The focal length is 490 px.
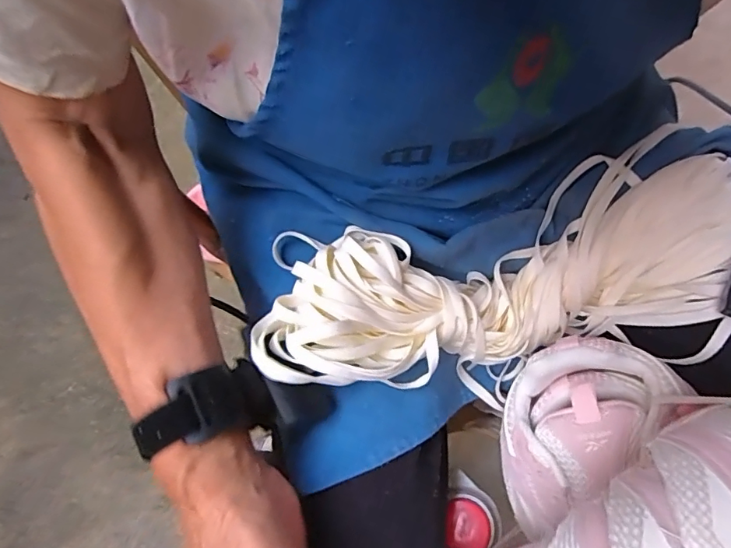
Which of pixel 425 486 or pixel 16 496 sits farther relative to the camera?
pixel 16 496

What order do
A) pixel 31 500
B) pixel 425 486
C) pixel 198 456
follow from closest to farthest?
pixel 198 456
pixel 425 486
pixel 31 500

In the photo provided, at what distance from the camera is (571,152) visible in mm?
347

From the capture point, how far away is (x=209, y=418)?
0.830 ft

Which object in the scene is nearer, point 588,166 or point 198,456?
point 198,456

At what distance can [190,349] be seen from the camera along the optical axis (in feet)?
0.868

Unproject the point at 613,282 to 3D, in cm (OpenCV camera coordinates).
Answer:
(17.7, 0.6, 33.2)

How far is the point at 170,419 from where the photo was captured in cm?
24.7

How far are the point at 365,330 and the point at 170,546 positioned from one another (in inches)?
23.34

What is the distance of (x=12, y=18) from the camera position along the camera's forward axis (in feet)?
0.663

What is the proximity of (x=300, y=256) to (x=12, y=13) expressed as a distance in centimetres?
19.5

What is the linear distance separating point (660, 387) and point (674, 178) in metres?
0.146

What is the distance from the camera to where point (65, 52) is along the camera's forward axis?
0.220 metres

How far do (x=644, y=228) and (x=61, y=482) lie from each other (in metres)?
0.866

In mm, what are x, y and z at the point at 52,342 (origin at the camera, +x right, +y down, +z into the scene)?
(-493, 109, 849)

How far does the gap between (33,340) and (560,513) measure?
87.5 centimetres

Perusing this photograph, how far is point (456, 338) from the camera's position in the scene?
0.362 m

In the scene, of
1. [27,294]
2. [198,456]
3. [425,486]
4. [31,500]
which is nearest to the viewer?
[198,456]

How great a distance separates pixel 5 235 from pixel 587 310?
100.3 centimetres

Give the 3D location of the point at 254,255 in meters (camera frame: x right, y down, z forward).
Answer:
(-0.078, -0.013, 0.364)

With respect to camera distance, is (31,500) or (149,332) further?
(31,500)

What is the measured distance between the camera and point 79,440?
0.798m

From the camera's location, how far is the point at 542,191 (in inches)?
14.57
